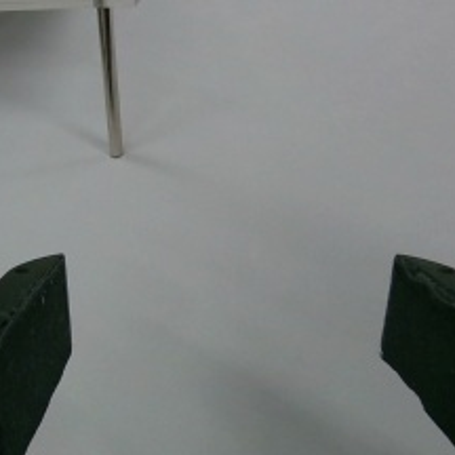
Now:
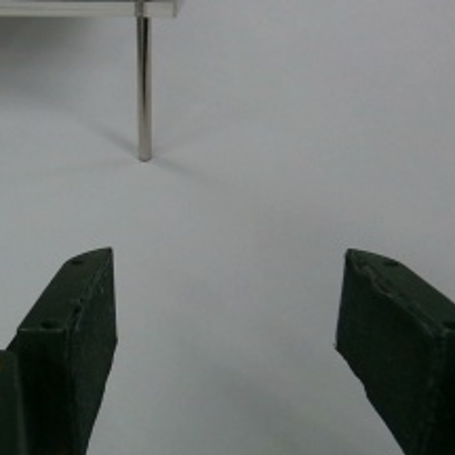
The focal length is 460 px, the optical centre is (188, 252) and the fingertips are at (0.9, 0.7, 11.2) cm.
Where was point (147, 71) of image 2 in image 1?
[112, 65]
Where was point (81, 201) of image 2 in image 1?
[50, 201]
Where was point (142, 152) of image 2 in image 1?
[113, 149]
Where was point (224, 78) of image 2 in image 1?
[195, 72]
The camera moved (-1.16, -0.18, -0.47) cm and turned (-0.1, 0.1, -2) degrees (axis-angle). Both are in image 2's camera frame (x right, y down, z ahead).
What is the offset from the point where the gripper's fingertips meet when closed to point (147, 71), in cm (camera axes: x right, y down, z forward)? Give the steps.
In image 1: (112, 65)
Lens distortion: small
Corrected for the turn = (112, 65) rotated by (0.1, -0.1, 2) degrees = (118, 61)
Parallax in x = 118 - 147 = -29 px
Pixels from centre = 118 - 188 = -70 px
Depth = (focal length * move right - pixels from centre * move ahead) / parallax = (460 * (-1.16) - (-70) * (-0.47)) / (-29) = (-533.6 - 32.9) / (-29) = -566.5 / (-29) = 19.5 cm
Right of the camera = (x - centre x) * depth / focal length = (147 - 188) * 19.5 / 460 = -1.7 cm
Down from the camera = (y - centre y) * depth / focal length = (71 - 252) * 19.5 / 460 = -7.7 cm
Offset = (right, down, depth) - fingertips = (-1.7, -7.7, 19.5) - (0.9, 0.7, 11.2) = (-2.6, -8.4, 8.3) cm
Is that point where the fingertips would close? no
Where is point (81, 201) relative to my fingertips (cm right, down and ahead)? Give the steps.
In image 1: (50, 201)
Lens distortion: small
Corrected for the turn = (50, 201) rotated by (0.1, -0.1, 2) degrees = (51, 195)
Parallax in x = 51 - 81 = -30 px
Pixels from centre = 51 - 188 = -137 px
Depth = (focal length * move right - pixels from centre * move ahead) / parallax = (460 * (-1.16) - (-137) * (-0.47)) / (-30) = (-533.6 - 64.39) / (-30) = -597.99 / (-30) = 19.9 cm
Right of the camera = (x - centre x) * depth / focal length = (81 - 188) * 19.9 / 460 = -4.6 cm
Down from the camera = (y - centre y) * depth / focal length = (201 - 252) * 19.9 / 460 = -2.2 cm
Offset = (right, down, depth) - fingertips = (-4.6, -2.2, 19.9) - (0.9, 0.7, 11.2) = (-5.5, -2.9, 8.7) cm
Is that point where the fingertips would close? no
